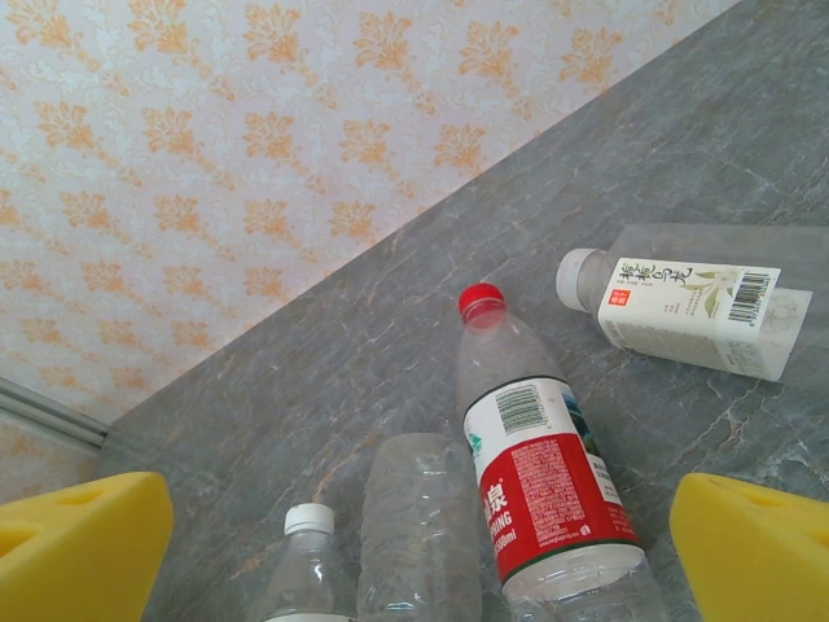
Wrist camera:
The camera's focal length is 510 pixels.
Question: In this gripper-camera view, which is farther from the fingertips: the white-labelled bottle at (718,297) or the red-and-white label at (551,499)?
Answer: the white-labelled bottle

Question: What camera-frame translation would place the white-capped bottle at (312,588) exactly where the red-and-white label at (551,499) is (left/right, up/down, forward/back)? I need it in inches.
Answer: right 4.7 inches / up 3.0 inches / back 2.5 inches

